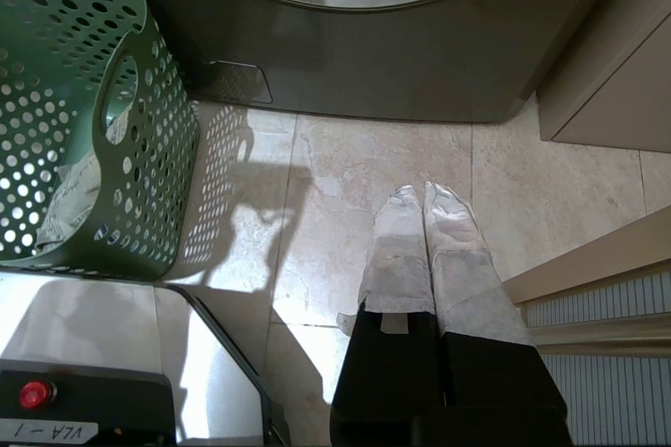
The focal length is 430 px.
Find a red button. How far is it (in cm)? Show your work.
Location: (35, 395)
Edge pixels: (19, 395), (57, 395)
Apparent span = 57 - 19 = 38 px
True span ≈ 3.8 cm
Depth = focal length · true span / apparent span = 430 · 3.8 / 38 = 43.0 cm
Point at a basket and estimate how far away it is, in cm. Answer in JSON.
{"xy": [35, 141], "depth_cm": 67.7}
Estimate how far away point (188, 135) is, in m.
0.72
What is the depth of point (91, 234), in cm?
46.3
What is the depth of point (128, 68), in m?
0.51
